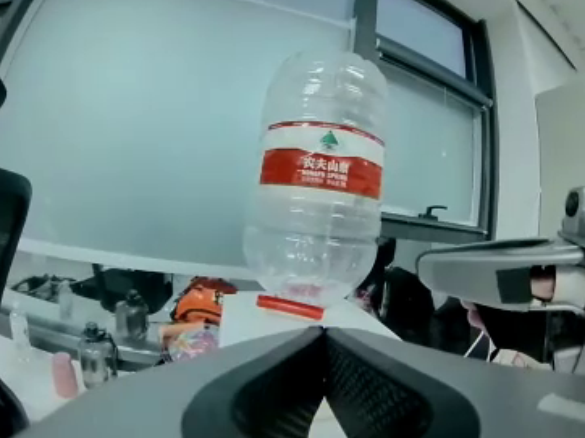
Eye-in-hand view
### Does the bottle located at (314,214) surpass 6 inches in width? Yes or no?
yes

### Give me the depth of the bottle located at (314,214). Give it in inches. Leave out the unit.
13.2

